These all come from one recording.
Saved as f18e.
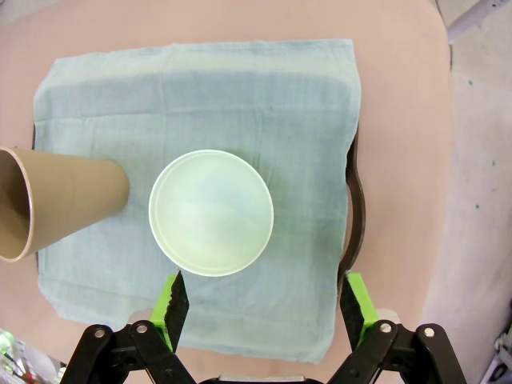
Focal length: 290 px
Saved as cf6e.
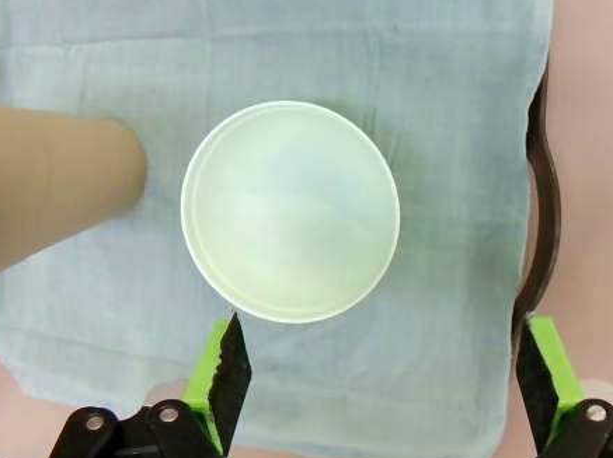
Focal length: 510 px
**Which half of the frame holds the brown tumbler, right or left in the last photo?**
left

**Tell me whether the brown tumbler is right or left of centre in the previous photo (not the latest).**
left

